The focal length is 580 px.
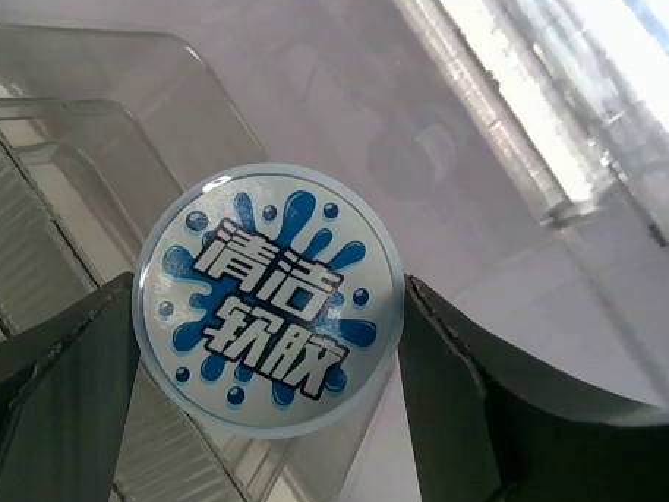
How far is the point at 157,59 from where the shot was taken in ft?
1.142

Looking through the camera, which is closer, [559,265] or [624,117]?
[624,117]

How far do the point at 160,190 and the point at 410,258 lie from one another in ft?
0.589

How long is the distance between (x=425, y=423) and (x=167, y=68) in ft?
1.007

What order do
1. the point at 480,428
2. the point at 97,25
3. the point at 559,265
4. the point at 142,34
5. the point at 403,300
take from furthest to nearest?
the point at 97,25 → the point at 559,265 → the point at 142,34 → the point at 403,300 → the point at 480,428

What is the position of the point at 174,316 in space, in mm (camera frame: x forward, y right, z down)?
(131, -37, 15)

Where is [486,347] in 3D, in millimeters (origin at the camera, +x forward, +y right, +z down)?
(100, 26, 16)

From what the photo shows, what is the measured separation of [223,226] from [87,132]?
0.910 feet

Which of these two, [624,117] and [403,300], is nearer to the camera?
[403,300]

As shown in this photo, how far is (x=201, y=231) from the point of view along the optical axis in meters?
0.133

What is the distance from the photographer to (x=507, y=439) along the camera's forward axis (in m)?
0.075

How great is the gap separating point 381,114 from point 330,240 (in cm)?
25.4

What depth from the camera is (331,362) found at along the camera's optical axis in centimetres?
13.6

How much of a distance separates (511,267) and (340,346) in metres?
0.285

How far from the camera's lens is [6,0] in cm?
44.2

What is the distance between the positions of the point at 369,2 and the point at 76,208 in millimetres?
247

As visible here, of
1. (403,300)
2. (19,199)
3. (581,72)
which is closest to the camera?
(403,300)

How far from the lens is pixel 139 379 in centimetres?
21.9

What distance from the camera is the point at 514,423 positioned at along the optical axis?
0.073 metres

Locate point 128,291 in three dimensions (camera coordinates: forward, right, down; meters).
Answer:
(0.130, -0.048, 0.009)

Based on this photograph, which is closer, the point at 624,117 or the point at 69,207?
the point at 624,117

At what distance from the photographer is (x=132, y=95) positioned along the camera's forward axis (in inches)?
14.28

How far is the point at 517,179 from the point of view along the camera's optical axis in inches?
14.70
